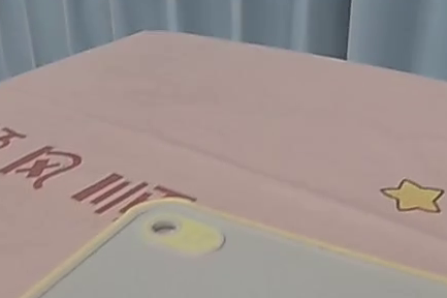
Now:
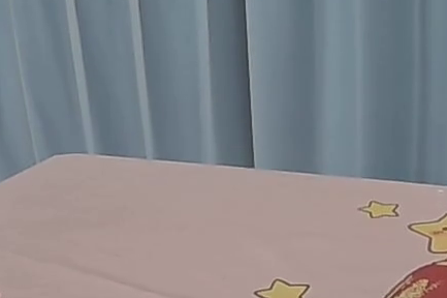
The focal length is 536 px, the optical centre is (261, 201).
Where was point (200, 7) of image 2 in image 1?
out of view
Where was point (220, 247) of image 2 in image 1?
[337, 137]
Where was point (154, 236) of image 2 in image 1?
[260, 117]
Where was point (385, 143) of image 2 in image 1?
out of view
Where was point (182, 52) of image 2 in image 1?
out of view
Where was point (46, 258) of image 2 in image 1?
[137, 127]
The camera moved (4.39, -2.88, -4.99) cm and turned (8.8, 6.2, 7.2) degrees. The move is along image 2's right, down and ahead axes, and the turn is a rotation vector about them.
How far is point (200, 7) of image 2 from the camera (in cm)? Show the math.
Match in image 1: out of view, so can't triangulate
Depth by eye ~ 103.8 cm
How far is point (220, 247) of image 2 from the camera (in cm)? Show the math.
Match in image 1: (337, 137)
Lens distortion: small
Corrected for the turn = (337, 137) rotated by (-8.8, -6.2, -7.2) degrees = (275, 214)
Disparity in x = 275 - 220 = 55 px
Pixels from centre = 275 - 261 = 14 px
Depth = (focal length * move right - pixels from centre * move ahead) / disparity = (536 * 4.39 - 14 * (-4.99)) / 55 = (2353.04 - (-69.86)) / 55 = 2422.9 / 55 = 44.1 cm
